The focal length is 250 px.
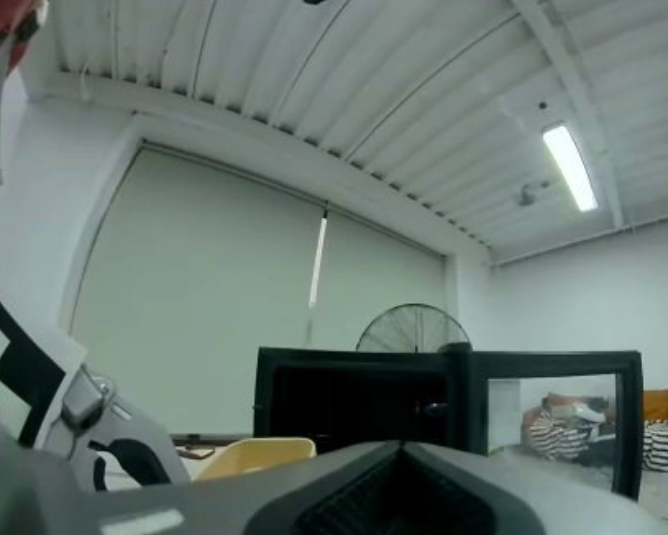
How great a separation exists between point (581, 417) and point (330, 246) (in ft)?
7.850

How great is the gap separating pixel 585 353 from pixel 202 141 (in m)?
2.697

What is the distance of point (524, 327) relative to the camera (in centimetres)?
268.5

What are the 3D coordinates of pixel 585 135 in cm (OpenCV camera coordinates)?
(193.7, -126.9, 134.5)

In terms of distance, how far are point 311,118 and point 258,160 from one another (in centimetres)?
57.2

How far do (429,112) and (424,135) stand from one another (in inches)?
9.42

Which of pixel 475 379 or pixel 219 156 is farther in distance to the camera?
pixel 219 156

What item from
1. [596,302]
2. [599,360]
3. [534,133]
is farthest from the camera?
[596,302]

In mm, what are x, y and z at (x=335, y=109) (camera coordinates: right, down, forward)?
(-40, -1292, 1969)

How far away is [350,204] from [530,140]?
1839 millimetres

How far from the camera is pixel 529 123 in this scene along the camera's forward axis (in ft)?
5.123

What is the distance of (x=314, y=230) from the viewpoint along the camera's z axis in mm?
2521

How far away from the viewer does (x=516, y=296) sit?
2.979 m

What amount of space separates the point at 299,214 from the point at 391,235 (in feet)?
3.670

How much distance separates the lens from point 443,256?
3.311m

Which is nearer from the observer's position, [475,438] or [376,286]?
[475,438]

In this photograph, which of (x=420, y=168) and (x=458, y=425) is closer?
(x=458, y=425)

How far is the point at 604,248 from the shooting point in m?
2.026

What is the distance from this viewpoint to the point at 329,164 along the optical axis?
2.411 m

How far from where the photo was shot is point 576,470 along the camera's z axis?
19.4 centimetres

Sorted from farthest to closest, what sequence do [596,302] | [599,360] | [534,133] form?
[596,302], [534,133], [599,360]

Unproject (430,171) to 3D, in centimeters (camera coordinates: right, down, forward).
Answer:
(93.6, -102.1, 240.5)

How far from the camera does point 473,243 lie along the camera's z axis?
3.379m
